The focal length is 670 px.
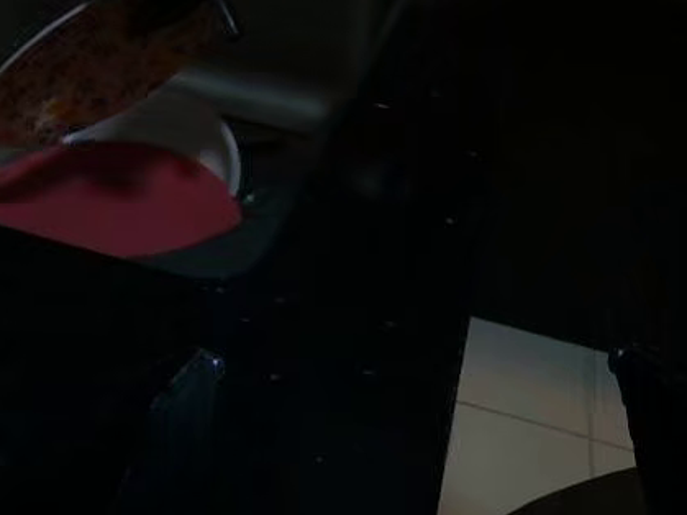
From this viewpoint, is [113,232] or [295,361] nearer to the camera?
[295,361]

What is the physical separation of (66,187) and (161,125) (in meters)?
0.095

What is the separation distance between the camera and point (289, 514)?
0.525 feet

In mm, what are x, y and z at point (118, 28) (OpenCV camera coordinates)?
(-110, -112, 334)

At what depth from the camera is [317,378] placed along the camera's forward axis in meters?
0.194

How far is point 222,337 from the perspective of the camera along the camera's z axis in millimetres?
201

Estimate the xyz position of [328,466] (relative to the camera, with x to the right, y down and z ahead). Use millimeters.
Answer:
(-4, 54, 172)

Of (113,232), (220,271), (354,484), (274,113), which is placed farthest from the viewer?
(274,113)

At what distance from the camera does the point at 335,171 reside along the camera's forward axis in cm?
27.8

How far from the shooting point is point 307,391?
0.190 m

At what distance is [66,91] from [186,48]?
6.7 cm

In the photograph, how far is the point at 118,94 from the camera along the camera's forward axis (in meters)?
0.361

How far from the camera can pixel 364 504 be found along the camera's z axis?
165mm

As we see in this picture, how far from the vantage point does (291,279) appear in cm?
22.4

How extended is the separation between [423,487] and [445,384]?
3.7cm

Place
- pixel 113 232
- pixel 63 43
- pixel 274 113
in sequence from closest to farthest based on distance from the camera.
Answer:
pixel 63 43
pixel 113 232
pixel 274 113

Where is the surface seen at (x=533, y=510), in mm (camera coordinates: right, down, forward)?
(140, 187, 479)

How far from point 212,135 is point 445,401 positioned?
40.3 cm

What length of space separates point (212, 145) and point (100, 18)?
0.218m

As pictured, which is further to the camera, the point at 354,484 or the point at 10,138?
the point at 10,138

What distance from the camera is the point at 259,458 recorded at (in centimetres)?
17.1

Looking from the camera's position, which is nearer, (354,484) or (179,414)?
(179,414)

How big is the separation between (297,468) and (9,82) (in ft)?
0.898
